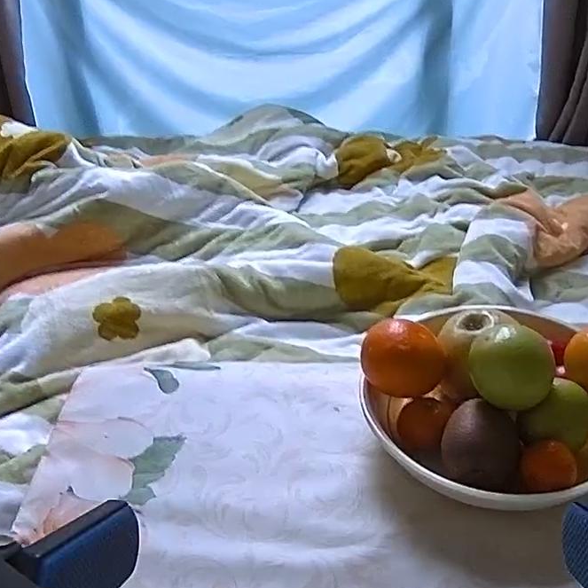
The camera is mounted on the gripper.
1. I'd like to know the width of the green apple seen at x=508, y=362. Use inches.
~2.1 in
